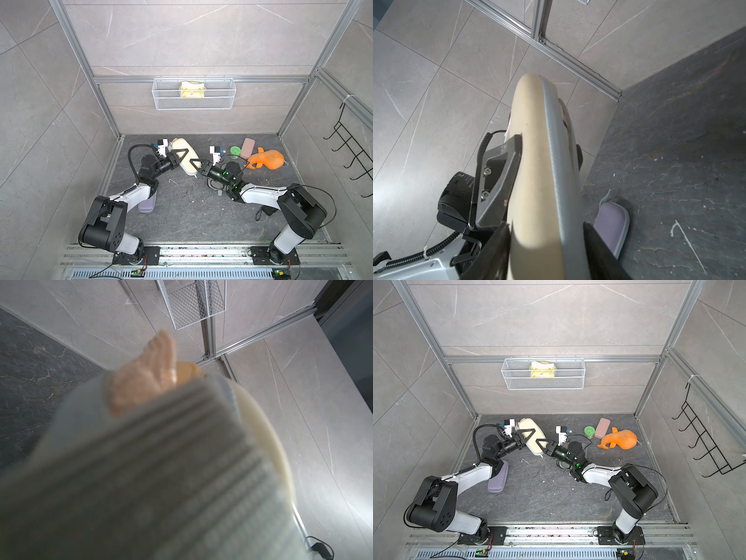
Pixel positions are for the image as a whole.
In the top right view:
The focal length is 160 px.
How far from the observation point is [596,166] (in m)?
0.58

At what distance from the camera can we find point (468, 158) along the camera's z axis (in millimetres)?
582

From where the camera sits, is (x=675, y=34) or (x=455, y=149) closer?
(x=675, y=34)

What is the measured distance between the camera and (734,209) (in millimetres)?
224

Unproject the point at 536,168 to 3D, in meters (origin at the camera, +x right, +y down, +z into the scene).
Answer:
(-0.012, 0.013, 0.080)

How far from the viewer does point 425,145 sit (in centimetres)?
55.1

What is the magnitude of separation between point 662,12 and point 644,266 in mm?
502

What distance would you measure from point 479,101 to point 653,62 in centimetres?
62.4

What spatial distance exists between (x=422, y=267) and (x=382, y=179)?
1.741ft

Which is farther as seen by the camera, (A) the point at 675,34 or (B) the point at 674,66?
(B) the point at 674,66

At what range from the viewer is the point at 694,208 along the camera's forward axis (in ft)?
0.86

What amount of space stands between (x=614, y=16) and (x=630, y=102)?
0.825 ft

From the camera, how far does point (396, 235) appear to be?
515mm

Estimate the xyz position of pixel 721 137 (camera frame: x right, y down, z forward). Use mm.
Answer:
(261, -4, 274)

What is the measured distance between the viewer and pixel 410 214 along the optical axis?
1.734 feet

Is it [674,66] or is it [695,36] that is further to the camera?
[674,66]

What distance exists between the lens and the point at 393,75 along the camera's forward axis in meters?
0.54
